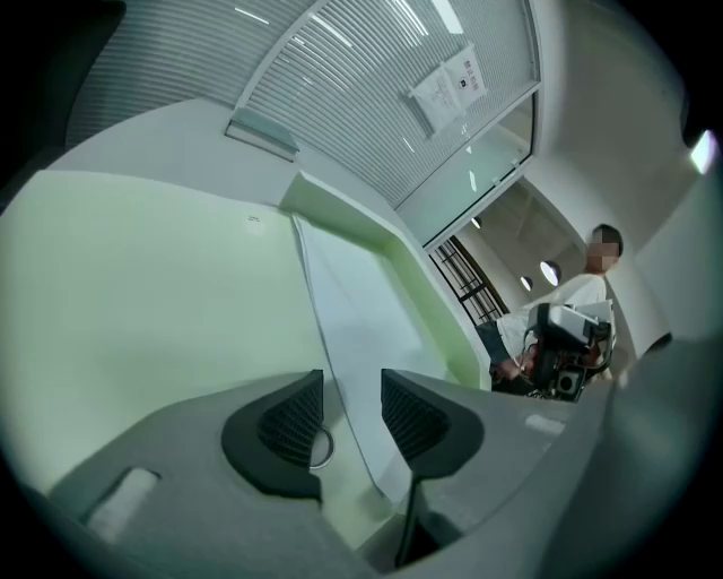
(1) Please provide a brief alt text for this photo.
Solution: Gripper above a pale green surface
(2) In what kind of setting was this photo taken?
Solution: An indoor room with glass panels
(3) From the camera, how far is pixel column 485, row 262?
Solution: About 469.4 centimeters
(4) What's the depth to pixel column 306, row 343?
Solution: About 12.6 centimeters
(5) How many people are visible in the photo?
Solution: There is one person visible.
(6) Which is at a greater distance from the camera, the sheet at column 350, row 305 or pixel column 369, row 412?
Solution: The sheet at column 350, row 305
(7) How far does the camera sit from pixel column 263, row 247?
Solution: About 14.9 centimeters
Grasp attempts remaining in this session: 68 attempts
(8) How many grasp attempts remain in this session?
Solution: There are 68 attempts remaining in this session.
